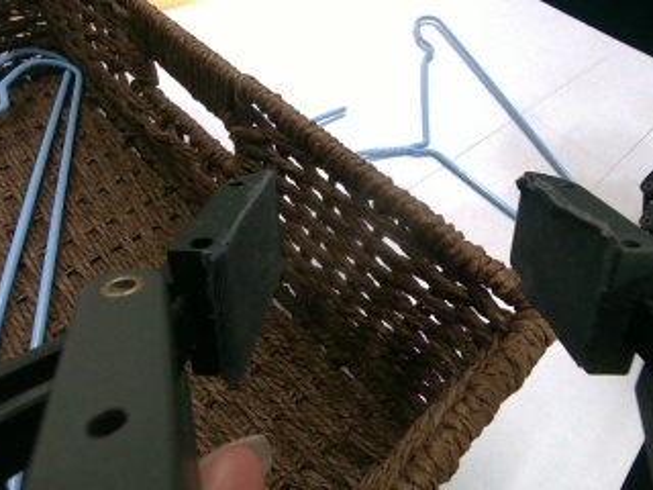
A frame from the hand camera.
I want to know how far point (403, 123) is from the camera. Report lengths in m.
0.359 metres.

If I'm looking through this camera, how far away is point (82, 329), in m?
0.069 metres.

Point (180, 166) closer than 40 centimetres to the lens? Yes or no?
Yes.

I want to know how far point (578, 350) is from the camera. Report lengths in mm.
82 millimetres.

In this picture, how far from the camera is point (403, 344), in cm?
17.3 centimetres.

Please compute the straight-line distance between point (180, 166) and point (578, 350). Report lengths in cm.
22.8 centimetres.

